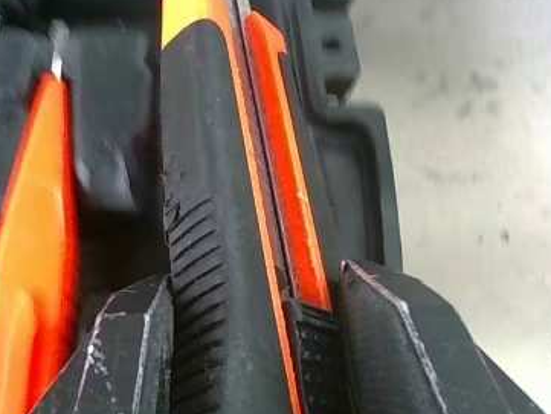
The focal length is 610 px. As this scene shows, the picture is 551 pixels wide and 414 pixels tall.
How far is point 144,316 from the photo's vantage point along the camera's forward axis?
78 millimetres

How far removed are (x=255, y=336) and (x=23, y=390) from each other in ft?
0.168

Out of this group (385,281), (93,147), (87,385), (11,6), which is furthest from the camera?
(11,6)

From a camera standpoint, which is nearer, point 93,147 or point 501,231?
point 93,147

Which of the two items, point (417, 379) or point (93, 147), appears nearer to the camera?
point (417, 379)

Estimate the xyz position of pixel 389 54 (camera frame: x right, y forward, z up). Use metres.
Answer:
(0.034, 0.194, 0.046)

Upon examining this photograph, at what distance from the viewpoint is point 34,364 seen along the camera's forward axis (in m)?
0.106

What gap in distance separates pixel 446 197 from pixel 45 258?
107 mm

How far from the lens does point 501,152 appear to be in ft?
0.591

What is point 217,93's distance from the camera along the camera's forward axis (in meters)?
0.107

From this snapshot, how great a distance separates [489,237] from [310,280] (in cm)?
8.6

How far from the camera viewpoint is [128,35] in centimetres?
15.6

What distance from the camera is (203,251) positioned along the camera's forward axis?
91mm

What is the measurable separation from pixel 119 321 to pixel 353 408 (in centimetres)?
3.5

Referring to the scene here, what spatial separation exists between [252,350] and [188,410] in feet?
0.038

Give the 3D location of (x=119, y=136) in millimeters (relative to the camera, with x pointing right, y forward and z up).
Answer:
(-36, 141, 16)

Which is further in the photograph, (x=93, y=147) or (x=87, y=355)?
(x=93, y=147)

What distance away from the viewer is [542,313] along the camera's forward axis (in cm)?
15.6

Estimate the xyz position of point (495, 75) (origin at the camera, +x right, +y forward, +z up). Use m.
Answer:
(0.066, 0.194, 0.039)

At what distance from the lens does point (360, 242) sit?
0.443ft

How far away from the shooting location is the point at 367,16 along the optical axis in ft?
0.658

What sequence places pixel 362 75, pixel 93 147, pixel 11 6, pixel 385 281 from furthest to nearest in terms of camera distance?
pixel 362 75
pixel 11 6
pixel 93 147
pixel 385 281
